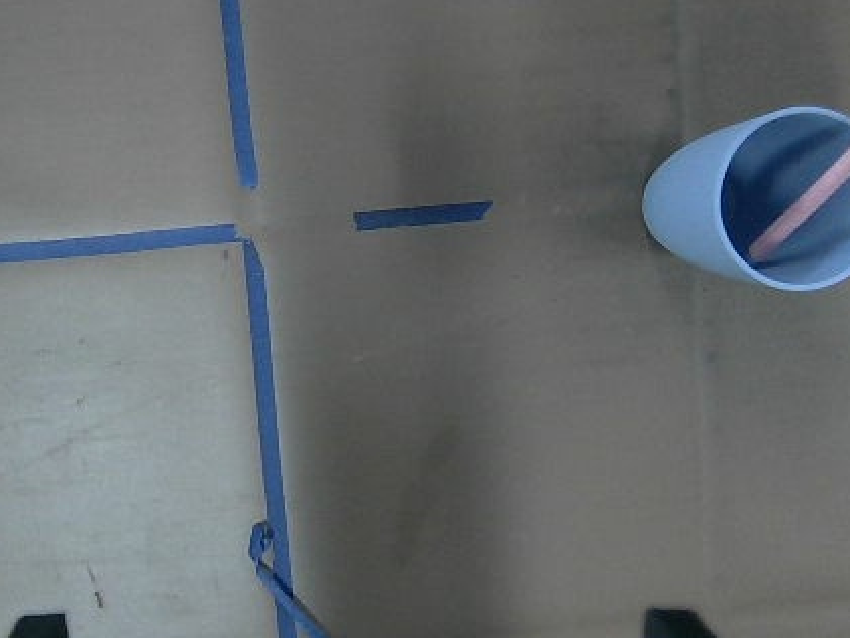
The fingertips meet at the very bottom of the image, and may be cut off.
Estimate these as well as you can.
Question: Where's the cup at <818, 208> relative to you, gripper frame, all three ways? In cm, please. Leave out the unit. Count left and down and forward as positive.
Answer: [-23.6, -6.4, 28.4]

